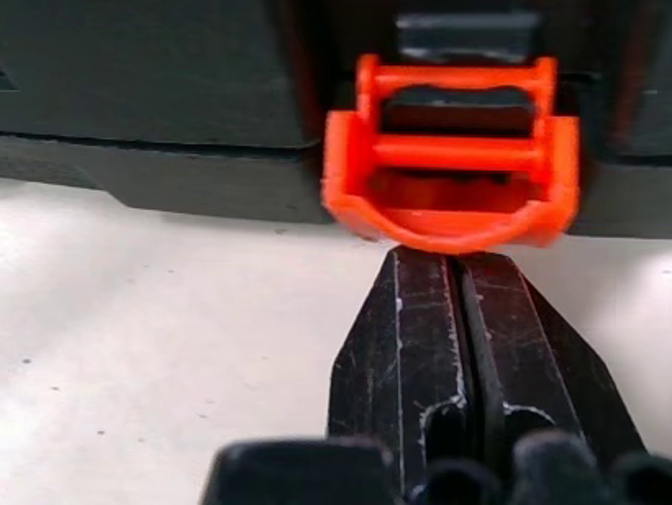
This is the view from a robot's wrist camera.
1. Do you know how wide the orange latch at (436, 192) is? No need to be exact.
3 cm
